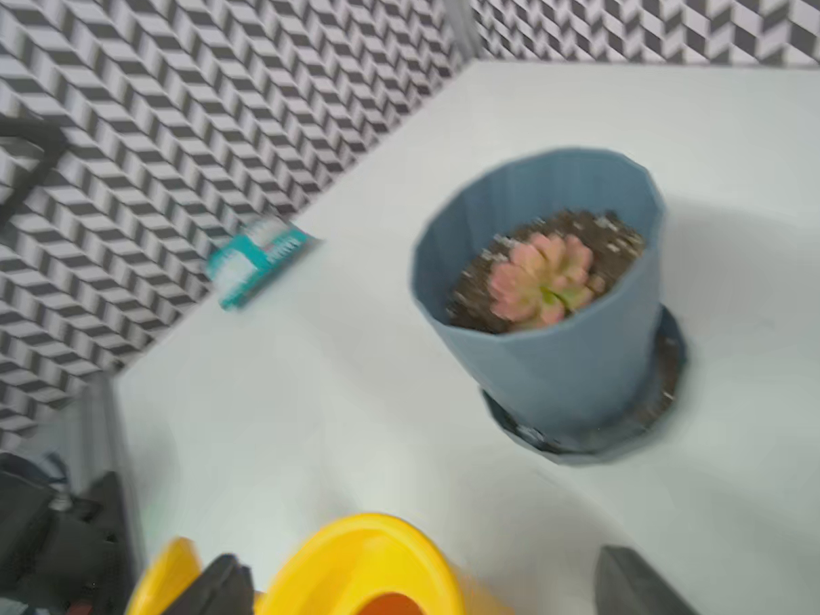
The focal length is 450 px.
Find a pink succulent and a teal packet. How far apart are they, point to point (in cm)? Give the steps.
Pink succulent: at (537, 282), depth ≈ 24.8 cm
Teal packet: at (243, 265), depth ≈ 57.9 cm
Difference across the image ≈ 26.9 cm
Depth difference = 57.9 − 24.8 = 33.1 cm
Distance = √(difference across the image² + depth difference²) = √(26.9² + 33.1²) = 42.7 cm
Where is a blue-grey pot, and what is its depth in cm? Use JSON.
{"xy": [564, 375], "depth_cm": 21.5}
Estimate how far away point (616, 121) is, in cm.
49.5
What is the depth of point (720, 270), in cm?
32.7
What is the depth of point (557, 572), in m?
0.254
